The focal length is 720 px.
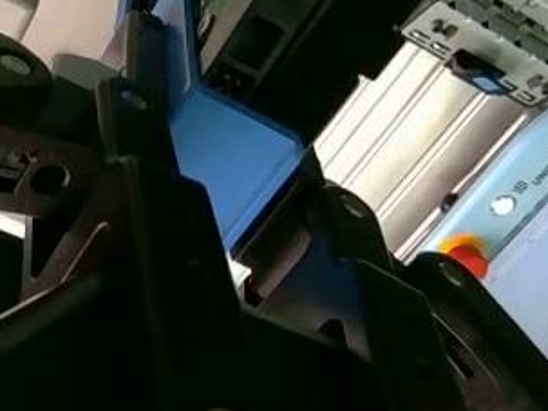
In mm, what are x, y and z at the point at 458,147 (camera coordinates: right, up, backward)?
(134, 44, -554)

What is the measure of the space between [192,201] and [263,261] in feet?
0.14

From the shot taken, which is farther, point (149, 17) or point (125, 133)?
point (149, 17)

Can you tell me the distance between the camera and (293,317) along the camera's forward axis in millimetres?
121

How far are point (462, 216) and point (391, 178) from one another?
0.06 metres

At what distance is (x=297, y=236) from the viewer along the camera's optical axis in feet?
0.44

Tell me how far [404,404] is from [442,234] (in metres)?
0.47

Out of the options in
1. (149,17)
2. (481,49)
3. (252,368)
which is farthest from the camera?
(481,49)

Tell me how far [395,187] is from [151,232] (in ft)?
1.63

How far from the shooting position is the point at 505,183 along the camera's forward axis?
52.3 cm

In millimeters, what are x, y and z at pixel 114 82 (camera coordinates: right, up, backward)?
(-26, 20, -116)

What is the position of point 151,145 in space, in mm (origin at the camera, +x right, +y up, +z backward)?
(-19, 9, -107)

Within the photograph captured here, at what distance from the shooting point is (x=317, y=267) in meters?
0.12

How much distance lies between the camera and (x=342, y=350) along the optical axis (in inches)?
3.89

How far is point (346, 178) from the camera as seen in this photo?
1.827ft

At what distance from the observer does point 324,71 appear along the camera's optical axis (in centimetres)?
13.5

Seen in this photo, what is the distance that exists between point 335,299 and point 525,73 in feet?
0.96

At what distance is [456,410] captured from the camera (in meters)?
0.09

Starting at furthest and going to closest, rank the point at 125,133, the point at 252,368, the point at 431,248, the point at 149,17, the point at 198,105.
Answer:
the point at 431,248
the point at 149,17
the point at 198,105
the point at 125,133
the point at 252,368

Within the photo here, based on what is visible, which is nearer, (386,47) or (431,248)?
(386,47)

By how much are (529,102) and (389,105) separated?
0.15 meters

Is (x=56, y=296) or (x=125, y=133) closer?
(x=56, y=296)

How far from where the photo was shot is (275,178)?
0.14m
